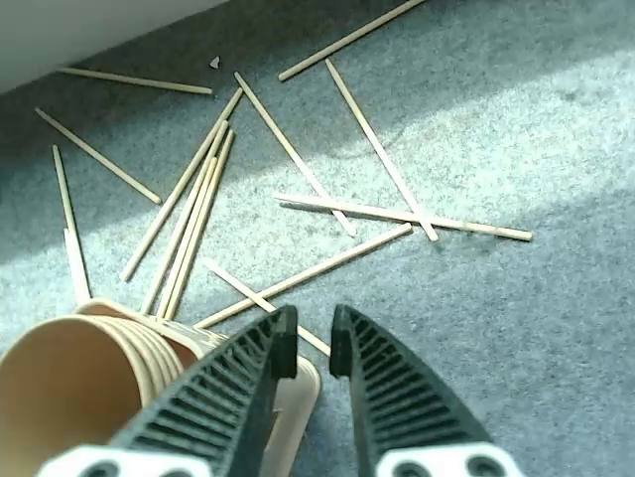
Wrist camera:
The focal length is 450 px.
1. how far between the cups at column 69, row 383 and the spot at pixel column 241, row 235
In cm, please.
18.4
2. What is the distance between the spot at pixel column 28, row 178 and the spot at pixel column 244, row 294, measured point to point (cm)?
27.0
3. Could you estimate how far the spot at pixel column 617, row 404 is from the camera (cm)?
26.4
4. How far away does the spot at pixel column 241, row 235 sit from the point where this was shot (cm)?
36.3
